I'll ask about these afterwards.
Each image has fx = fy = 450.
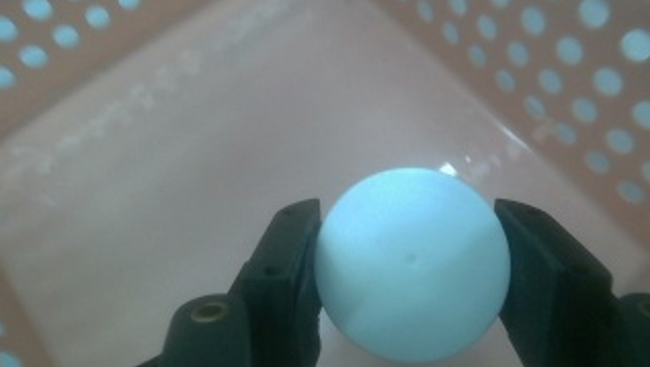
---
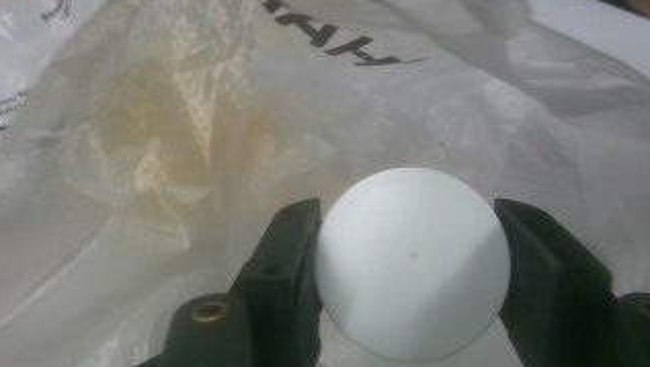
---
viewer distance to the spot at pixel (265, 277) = 7.0 cm.
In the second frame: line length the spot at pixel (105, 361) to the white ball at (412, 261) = 12.2 cm.
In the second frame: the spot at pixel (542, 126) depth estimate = 26.8 cm.
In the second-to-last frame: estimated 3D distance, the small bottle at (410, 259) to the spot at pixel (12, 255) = 18.0 cm.
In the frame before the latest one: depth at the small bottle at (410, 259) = 7.6 cm.
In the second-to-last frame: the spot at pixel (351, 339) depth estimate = 7.6 cm.
